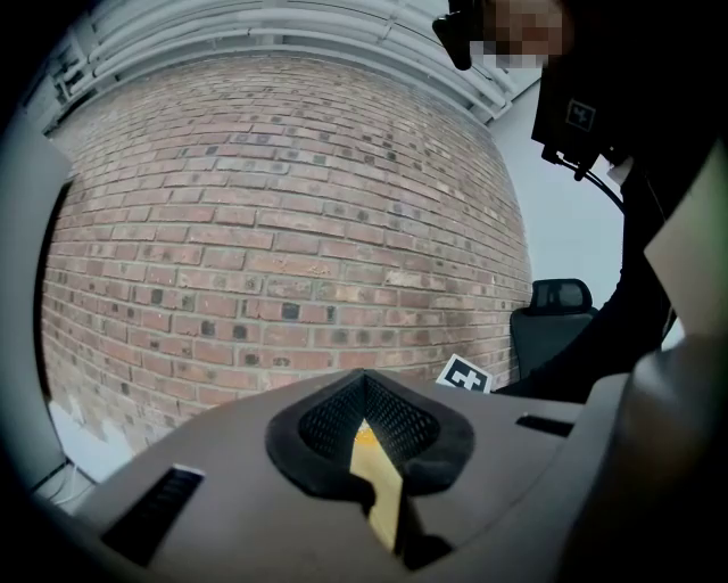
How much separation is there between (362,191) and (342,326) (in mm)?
414

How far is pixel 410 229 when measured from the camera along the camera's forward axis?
545mm

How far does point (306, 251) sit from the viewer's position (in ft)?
1.412

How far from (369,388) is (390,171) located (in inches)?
26.55

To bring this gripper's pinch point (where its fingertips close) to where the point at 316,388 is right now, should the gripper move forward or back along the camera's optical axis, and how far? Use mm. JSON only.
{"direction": "back", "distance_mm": 27}

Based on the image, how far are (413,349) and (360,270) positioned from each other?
0.291 m

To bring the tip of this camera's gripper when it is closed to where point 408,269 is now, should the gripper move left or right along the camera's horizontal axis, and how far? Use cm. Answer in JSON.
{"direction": "right", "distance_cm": 13.9}

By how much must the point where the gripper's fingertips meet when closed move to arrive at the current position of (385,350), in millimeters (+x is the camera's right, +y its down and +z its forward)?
(57, 121, 364)

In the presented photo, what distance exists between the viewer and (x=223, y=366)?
1.098 feet

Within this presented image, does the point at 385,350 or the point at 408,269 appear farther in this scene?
the point at 408,269

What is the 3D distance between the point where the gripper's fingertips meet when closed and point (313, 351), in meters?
0.345

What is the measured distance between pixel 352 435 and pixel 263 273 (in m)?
0.408

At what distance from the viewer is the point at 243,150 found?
0.389 m

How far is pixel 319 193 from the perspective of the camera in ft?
1.497

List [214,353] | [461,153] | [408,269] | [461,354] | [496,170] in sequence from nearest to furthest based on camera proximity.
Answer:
[214,353] → [408,269] → [461,354] → [461,153] → [496,170]

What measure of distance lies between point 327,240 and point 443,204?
0.500m

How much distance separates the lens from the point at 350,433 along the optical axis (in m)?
0.086

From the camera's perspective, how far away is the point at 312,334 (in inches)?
16.35

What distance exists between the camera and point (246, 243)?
1.253 feet

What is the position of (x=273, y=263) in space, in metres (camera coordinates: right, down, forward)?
(-0.222, -0.064, 0.401)

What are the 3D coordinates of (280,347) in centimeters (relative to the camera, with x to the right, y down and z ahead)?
(-20.1, 14.4, 38.7)

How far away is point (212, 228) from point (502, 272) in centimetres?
115.0

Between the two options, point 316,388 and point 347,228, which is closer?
point 316,388

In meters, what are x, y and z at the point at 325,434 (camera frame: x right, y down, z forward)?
(-0.018, 0.071, 0.068)

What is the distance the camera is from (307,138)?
0.460 metres

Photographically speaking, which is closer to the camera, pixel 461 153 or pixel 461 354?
pixel 461 354

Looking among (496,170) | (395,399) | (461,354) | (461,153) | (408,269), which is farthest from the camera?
(496,170)
